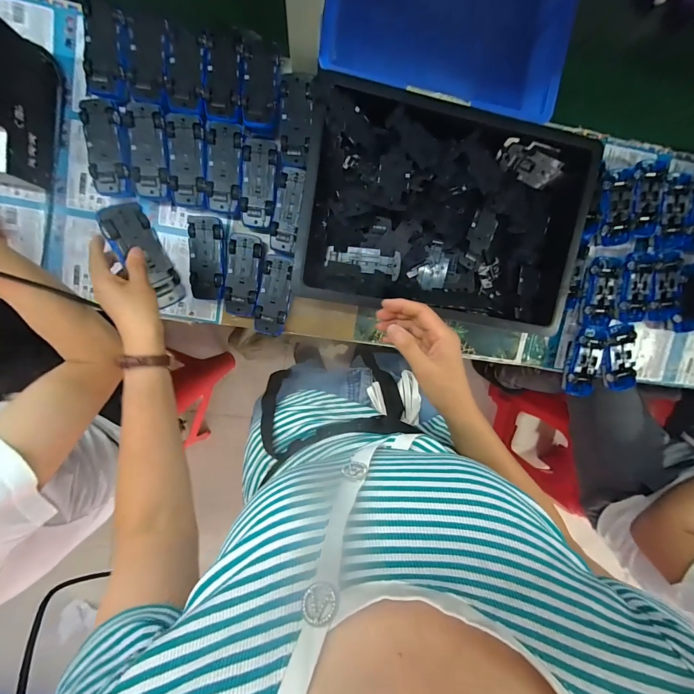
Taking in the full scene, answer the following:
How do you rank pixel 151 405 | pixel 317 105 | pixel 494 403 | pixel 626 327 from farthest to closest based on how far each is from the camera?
1. pixel 494 403
2. pixel 626 327
3. pixel 317 105
4. pixel 151 405

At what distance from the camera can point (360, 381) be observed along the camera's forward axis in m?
0.428

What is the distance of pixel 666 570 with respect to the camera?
0.643 m

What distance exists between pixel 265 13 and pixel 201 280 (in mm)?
467

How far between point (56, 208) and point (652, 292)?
1.060 meters

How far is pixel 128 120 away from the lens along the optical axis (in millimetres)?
499

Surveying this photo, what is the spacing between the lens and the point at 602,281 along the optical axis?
0.604m

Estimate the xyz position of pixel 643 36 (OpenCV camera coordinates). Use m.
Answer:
(0.579, -0.604, 0.643)

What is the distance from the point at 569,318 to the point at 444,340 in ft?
1.527

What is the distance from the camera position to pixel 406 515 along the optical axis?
0.221 m

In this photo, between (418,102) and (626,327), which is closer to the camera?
(418,102)

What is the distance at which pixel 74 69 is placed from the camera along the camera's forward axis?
51.9 cm

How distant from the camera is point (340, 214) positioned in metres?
0.495

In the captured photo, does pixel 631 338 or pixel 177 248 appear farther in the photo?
pixel 631 338

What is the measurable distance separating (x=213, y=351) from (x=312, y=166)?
3.145 feet

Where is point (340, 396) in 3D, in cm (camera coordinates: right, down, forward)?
(-0.8, 6.2, 41.0)

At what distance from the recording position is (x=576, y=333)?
63.7cm

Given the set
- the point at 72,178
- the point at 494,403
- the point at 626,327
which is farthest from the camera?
the point at 494,403

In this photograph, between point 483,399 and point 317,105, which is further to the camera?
point 483,399

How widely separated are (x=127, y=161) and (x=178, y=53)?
7.02 inches

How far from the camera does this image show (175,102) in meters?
0.497

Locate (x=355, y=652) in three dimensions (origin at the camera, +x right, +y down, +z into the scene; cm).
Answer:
(0.4, 15.5, 16.7)

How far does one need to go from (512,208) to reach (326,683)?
63.0 cm
